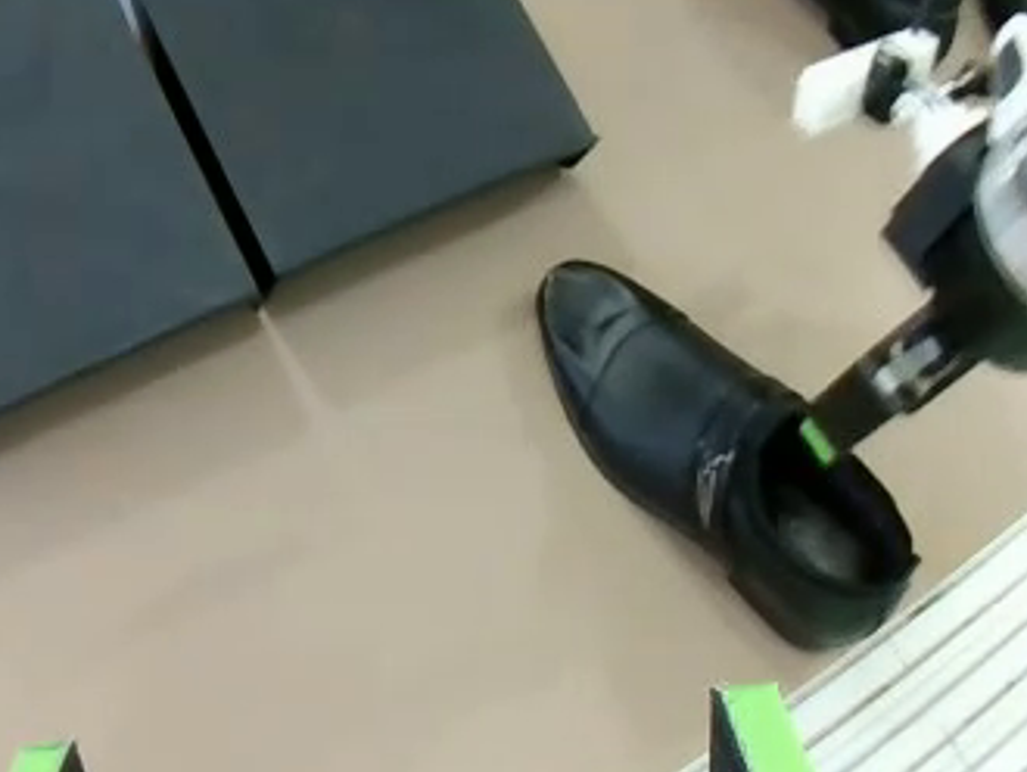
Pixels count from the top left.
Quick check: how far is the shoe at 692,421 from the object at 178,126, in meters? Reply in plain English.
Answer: Going straight from the shoe at 692,421 to the object at 178,126 covers 0.336 m.
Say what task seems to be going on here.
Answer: A robotic gripper seems to be picking up or placing a black shoe.
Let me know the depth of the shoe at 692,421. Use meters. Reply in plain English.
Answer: The shoe at 692,421 has a depth from the camera of 0.587 m.
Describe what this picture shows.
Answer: A black shoe lies on a tan surface with a robotic gripper reaching into its opening, near dark flat panels and a white slatted surface.
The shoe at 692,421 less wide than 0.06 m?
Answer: No.
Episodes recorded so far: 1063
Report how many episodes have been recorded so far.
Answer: 1063 episodes have been recorded so far.
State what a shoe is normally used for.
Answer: It is worn on the foot to protect it while walking.
